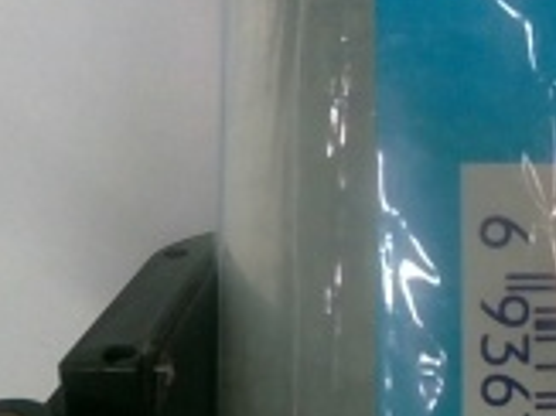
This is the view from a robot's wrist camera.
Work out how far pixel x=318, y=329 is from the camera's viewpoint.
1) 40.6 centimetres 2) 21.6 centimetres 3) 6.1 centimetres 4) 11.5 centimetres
3
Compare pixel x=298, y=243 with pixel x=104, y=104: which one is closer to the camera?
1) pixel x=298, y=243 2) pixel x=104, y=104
1
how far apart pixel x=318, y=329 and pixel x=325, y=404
0.6 centimetres
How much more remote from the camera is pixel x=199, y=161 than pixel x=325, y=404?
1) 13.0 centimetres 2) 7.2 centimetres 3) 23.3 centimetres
2
